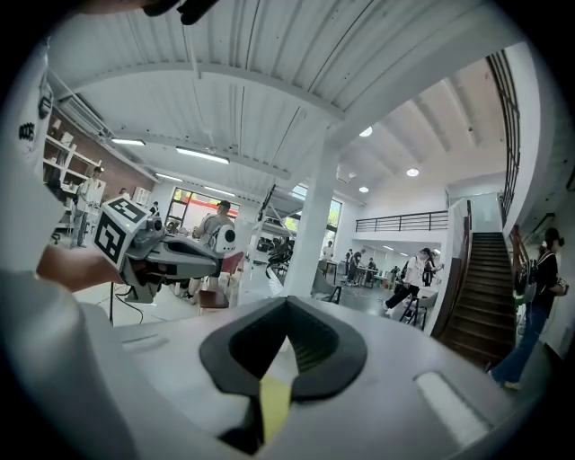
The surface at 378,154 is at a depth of 500.1 centimeters.
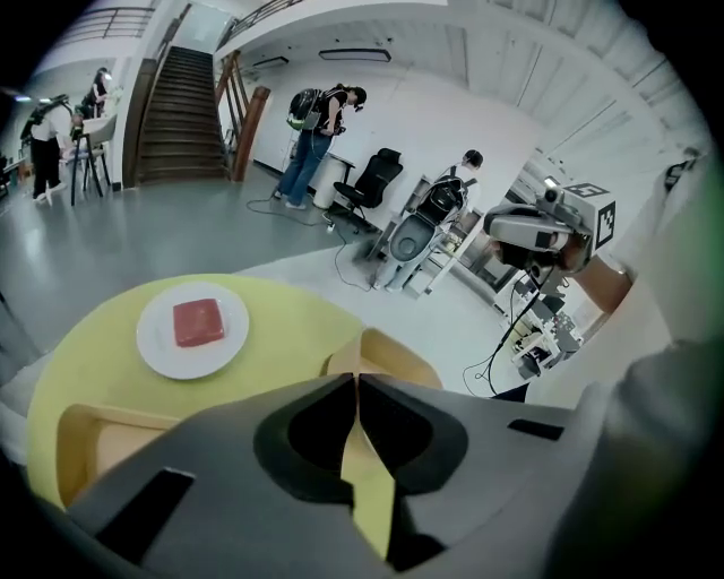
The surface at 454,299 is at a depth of 266.4 centimeters.
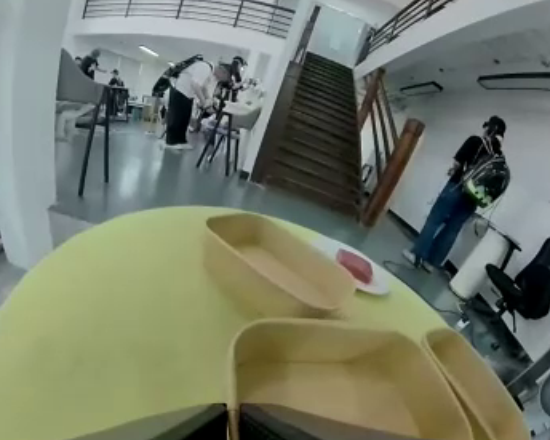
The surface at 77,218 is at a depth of 95.5 centimeters.
